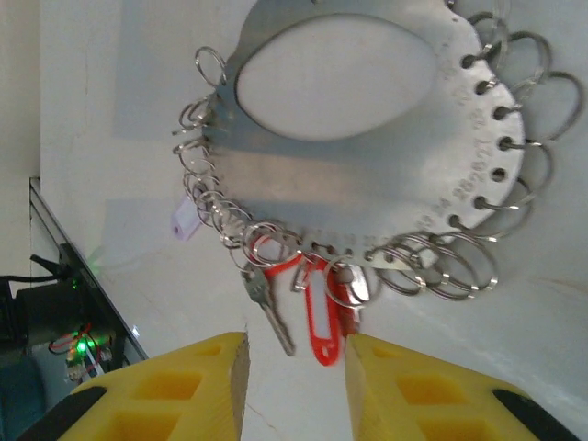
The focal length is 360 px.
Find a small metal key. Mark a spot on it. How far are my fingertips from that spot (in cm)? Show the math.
Where the fingertips would meet: at (297, 349), depth ≈ 9.4 cm
Small metal key: at (255, 282), depth ≈ 19.6 cm
Ahead = object depth - fingertip depth = 19.6 - 9.4 = 10.2 cm
Right of the fingertips ≈ -2.1 cm
Down from the fingertips ≈ 0.0 cm
Distance = sqrt(ahead^2 + right^2 + down^2) = sqrt(10.2^2 + (-2.1)^2 + 0.0^2) = 10.4 cm
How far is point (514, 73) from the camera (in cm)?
10.7
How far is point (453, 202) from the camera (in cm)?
12.2
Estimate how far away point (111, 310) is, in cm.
37.2
